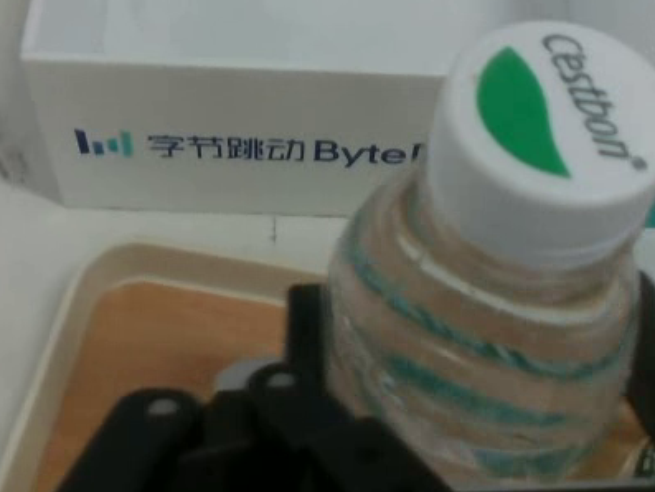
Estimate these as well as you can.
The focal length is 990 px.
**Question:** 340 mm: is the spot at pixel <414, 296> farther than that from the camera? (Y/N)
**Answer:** N

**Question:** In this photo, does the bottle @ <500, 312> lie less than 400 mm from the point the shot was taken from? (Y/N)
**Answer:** Y

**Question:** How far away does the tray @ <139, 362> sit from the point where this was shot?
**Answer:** ~318 mm

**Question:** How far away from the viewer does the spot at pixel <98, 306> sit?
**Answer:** ~327 mm

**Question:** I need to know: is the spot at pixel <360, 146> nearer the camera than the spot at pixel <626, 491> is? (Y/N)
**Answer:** N

